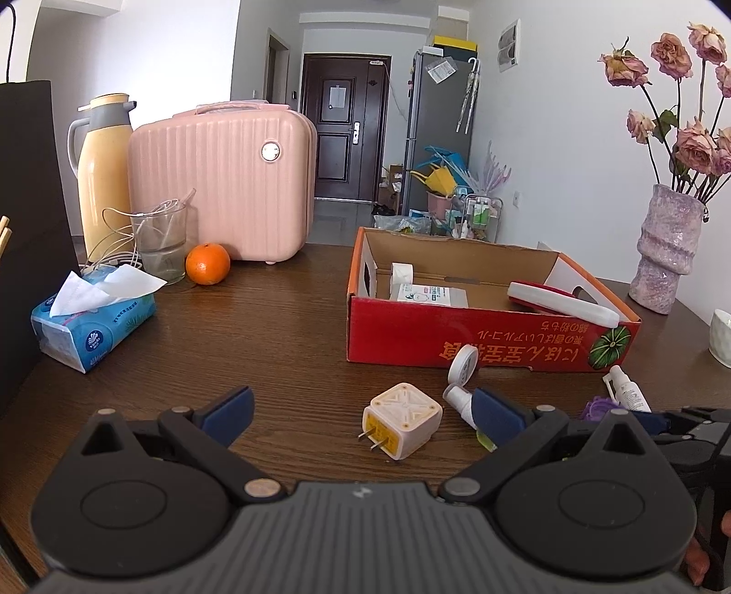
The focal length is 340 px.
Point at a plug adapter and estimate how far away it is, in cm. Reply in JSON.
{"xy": [402, 421], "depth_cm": 22.0}
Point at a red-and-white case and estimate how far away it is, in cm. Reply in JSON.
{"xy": [562, 302], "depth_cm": 31.1}
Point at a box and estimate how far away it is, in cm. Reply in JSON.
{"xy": [457, 338], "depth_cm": 30.4}
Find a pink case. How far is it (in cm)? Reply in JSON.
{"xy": [219, 183], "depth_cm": 44.5}
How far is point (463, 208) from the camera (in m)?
1.96
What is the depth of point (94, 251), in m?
0.49
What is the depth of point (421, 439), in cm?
23.2
